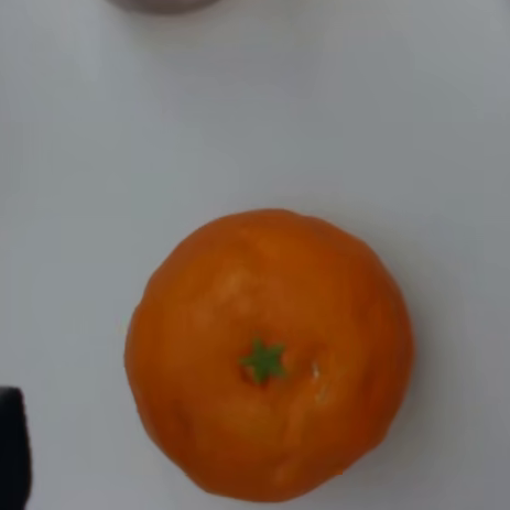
How far forward until the jaws are level with the orange located at [270, 347]? Roughly is fine.
3 centimeters
